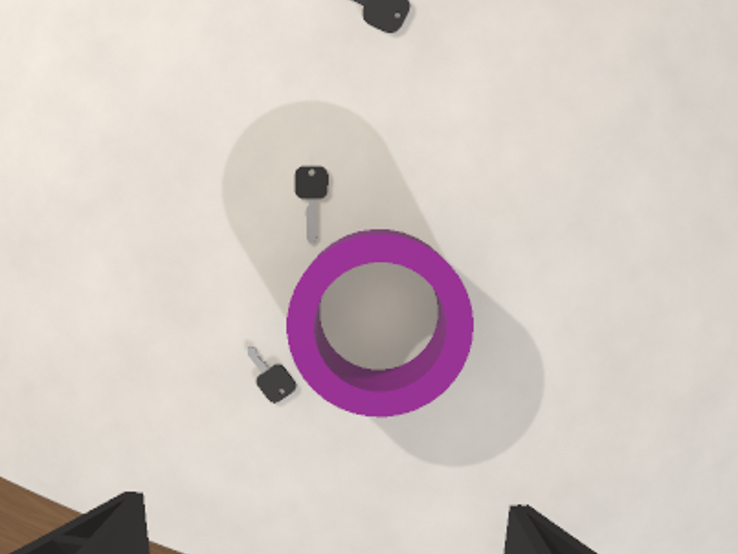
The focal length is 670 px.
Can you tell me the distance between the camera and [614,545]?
45.3 cm

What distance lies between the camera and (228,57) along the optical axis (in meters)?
0.407

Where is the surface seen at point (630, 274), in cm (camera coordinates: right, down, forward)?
(17.6, -0.1, 42.5)

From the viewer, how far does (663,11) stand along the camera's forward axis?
40.1 centimetres

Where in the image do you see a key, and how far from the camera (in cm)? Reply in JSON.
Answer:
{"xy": [311, 193], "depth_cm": 41.6}

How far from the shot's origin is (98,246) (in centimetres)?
42.3

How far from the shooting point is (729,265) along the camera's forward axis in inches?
16.72

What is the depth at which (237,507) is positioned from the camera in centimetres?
44.8

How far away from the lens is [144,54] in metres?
0.406

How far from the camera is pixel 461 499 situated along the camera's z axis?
447mm
